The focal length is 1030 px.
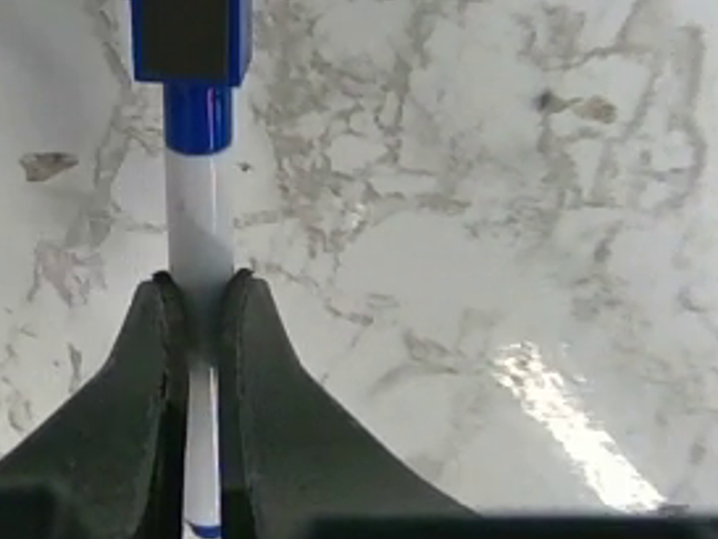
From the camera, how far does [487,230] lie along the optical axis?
0.184m

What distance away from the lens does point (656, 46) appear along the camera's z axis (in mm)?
169

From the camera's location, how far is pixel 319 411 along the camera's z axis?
97 mm

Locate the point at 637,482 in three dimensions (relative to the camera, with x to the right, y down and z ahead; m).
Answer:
(0.056, 0.043, 0.224)

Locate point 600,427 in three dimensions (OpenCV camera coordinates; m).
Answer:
(0.047, 0.030, 0.214)

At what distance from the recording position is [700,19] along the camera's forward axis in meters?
0.167

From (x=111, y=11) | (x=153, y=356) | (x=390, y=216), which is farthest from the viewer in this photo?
(x=390, y=216)

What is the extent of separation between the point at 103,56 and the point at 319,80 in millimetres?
34

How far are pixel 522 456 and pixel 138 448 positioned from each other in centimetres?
14.1

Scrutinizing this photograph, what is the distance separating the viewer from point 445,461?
214mm

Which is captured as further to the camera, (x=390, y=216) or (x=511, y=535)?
(x=390, y=216)

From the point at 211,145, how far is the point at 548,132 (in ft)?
0.227

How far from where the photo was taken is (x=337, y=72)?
0.536 ft

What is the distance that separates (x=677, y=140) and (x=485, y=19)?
0.135 ft

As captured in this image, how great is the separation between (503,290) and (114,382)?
0.337 feet

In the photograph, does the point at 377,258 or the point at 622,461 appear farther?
the point at 622,461

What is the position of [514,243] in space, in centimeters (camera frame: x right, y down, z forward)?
(2.7, -0.5, 18.6)

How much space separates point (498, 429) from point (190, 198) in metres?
0.102

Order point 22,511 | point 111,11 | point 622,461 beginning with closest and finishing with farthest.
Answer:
point 22,511 < point 111,11 < point 622,461

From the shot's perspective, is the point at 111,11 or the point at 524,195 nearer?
the point at 111,11

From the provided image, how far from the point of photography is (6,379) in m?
0.189

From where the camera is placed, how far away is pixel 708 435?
21.9 cm

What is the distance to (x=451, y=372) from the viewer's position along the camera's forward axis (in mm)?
201
